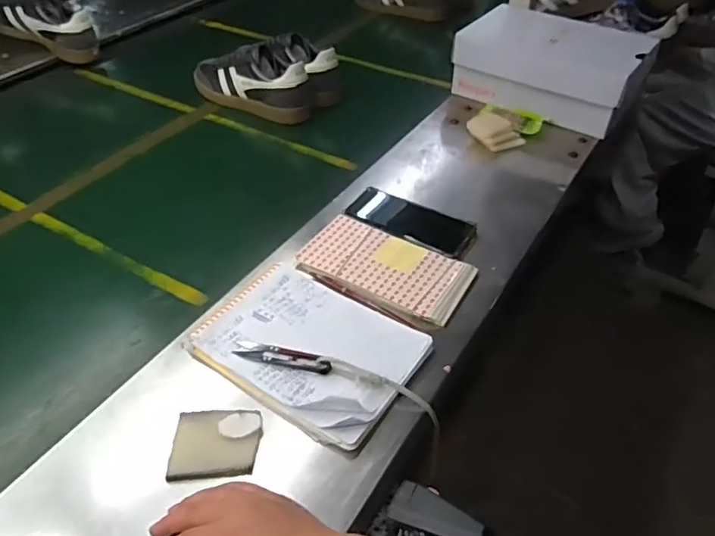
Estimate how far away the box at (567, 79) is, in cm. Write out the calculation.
Opposite edges: (453, 37), (623, 89)
Real size ≈ 30.9 cm
Apparent size = sqrt((623 - 453)^2 + (89 - 37)^2) = 178 px
Focal length ≈ 560 px
Distance from the camera = focal length * real size / apparent size = 560 * 30.9 / 178 = 97.2 cm
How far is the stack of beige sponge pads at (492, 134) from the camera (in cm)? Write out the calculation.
Opposite edges: (479, 112), (515, 148)
Real size ≈ 8.0 cm
Apparent size = sqrt((515 - 479)^2 + (148 - 112)^2) = 51 px
Distance from the camera = focal length * real size / apparent size = 560 * 8.0 / 51 = 87.8 cm
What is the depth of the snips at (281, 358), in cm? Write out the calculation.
Opposite edges: (233, 350), (332, 369)
Real size ≈ 10.2 cm
Apparent size = sqrt((332 - 233)^2 + (369 - 350)^2) = 101 px
Distance from the camera = focal length * real size / apparent size = 560 * 10.2 / 101 = 56.6 cm
